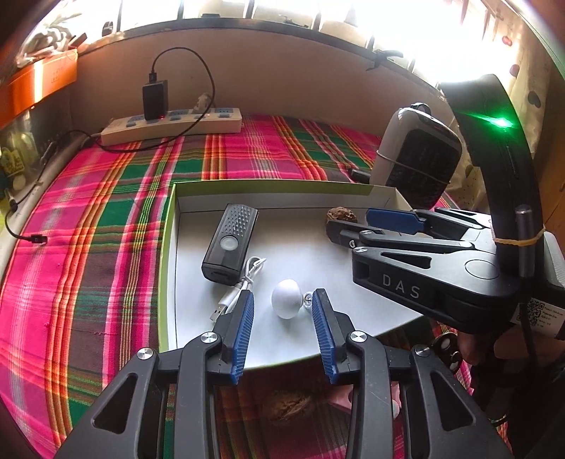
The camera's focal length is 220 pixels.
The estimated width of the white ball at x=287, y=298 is 2 centimetres.
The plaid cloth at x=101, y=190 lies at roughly 19 centimetres from the camera.
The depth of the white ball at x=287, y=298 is 13 centimetres.
